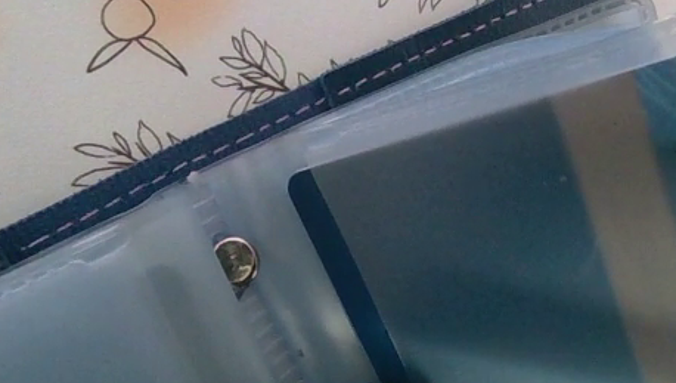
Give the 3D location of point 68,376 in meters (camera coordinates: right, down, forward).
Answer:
(-0.032, 0.022, 0.078)

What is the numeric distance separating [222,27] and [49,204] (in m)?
0.031

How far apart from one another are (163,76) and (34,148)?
1.8 cm

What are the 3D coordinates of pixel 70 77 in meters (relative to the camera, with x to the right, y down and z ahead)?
(-0.033, -0.014, 0.081)

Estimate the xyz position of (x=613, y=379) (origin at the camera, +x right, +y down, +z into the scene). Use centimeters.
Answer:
(4.0, 2.7, 8.9)

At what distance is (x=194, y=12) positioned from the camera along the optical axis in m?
0.085

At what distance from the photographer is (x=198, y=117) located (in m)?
0.087

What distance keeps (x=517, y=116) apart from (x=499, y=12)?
0.025 meters

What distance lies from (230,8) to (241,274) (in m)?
0.035

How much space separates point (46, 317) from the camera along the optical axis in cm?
7.7

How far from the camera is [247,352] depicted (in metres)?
0.086

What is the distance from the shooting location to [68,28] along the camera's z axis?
0.081 metres

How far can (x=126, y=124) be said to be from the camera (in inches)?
3.30

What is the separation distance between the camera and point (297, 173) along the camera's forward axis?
86mm

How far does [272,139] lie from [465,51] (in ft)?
0.116

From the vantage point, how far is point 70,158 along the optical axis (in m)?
0.082

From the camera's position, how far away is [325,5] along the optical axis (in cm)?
9.2
